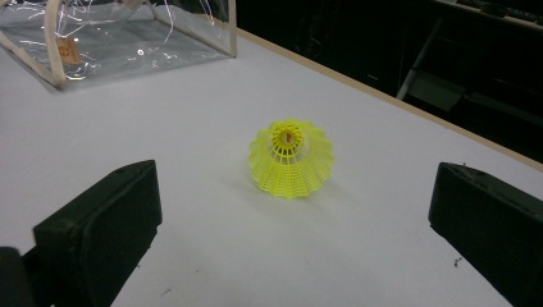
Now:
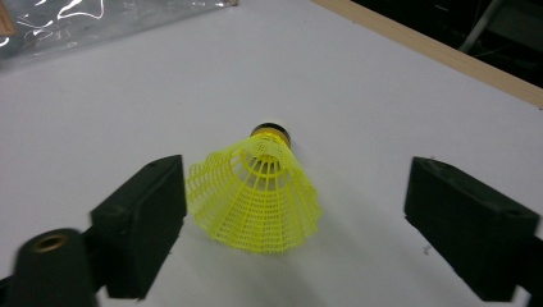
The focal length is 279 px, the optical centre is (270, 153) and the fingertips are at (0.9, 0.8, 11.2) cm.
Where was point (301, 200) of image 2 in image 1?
[317, 162]
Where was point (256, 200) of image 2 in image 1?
[283, 169]
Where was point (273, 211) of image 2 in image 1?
[296, 175]
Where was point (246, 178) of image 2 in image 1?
[274, 156]
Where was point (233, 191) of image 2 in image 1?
[269, 162]
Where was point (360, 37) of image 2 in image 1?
[329, 83]
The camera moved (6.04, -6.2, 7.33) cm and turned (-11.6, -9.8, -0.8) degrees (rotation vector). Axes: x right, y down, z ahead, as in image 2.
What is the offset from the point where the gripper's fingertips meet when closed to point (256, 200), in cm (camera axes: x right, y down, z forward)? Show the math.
Same point in image 1: (283, 169)
Lens distortion: small
Without the rotation = (283, 169) rotated by (11.6, 9.8, 0.8) degrees = (332, 112)
Parallax in y = 112 - 200 = -88 px
Pixels from centre = 112 - 153 = -41 px
Depth = (focal length · move down - pixels from centre · move ahead) / parallax = (279 · (-6.2) - (-41) · 7.33) / (-88) = (-1729.8 - (-300.53)) / (-88) = -1429.27 / (-88) = 16.2 cm
Right of the camera = (x - centre x) · depth / focal length = (256 - 270) · 16.2 / 279 = -0.8 cm
Down from the camera = (y - centre y) · depth / focal length = (200 - 153) · 16.2 / 279 = 2.7 cm
From the fingertips = (right, down, depth) - fingertips = (-0.8, 2.7, 16.2) - (0.9, 0.8, 11.2) = (-1.7, 1.9, 5.0) cm
Is that point where the fingertips would close? no
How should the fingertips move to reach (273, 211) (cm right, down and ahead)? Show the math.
Same point in image 1: (296, 175)
Lens distortion: small
Without the rotation = (296, 175) rotated by (11.6, 9.8, 0.8) degrees = (346, 119)
Parallax in y = 119 - 211 = -92 px
Pixels from centre = 119 - 153 = -34 px
Depth = (focal length · move down - pixels from centre · move ahead) / parallax = (279 · (-6.2) - (-34) · 7.33) / (-92) = (-1729.8 - (-249.22)) / (-92) = -1480.58 / (-92) = 16.1 cm
Right of the camera = (x - centre x) · depth / focal length = (273 - 270) · 16.1 / 279 = 0.2 cm
Down from the camera = (y - centre y) · depth / focal length = (211 - 153) · 16.1 / 279 = 3.3 cm
From the fingertips = (right, down, depth) - fingertips = (0.2, 3.3, 16.1) - (0.9, 0.8, 11.2) = (-0.7, 2.5, 4.9) cm
Is that point where the fingertips would close? no
